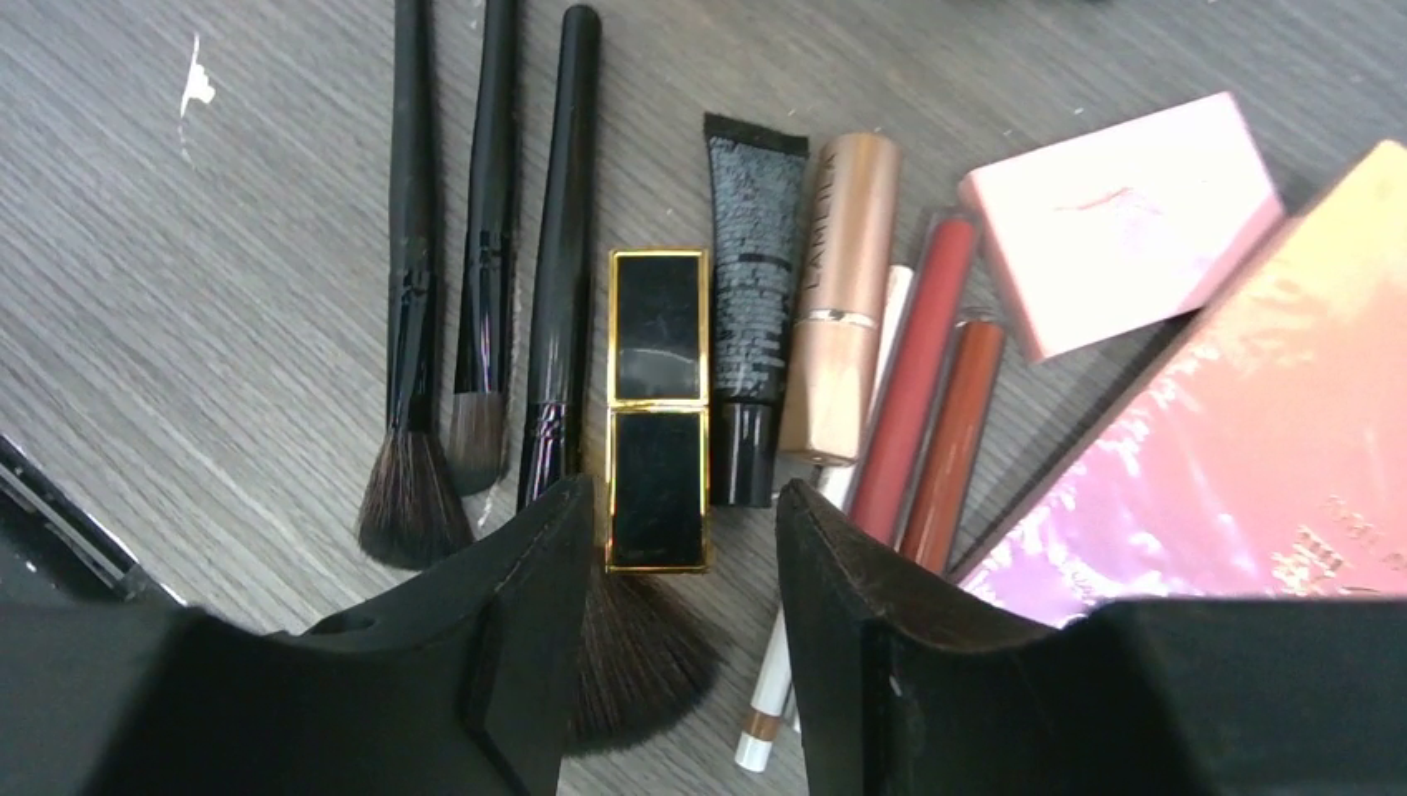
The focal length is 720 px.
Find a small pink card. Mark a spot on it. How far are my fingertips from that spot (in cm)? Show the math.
Where the fingertips would meet: at (680, 494), depth ~ 14.9 cm
Small pink card: at (1130, 211), depth ~ 17.9 cm
Forward = object depth - fingertip depth = 17.9 - 14.9 = 3.0 cm
Right of the fingertips ~ 11.3 cm
Down from the fingertips ~ -6.7 cm
Total distance = sqrt(forward**2 + right**2 + down**2) = sqrt(3.0**2 + 11.3**2 + (-6.7)**2) = 13.5 cm
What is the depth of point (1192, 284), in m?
0.18
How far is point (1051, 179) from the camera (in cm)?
18.1
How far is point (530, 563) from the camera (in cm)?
9.6
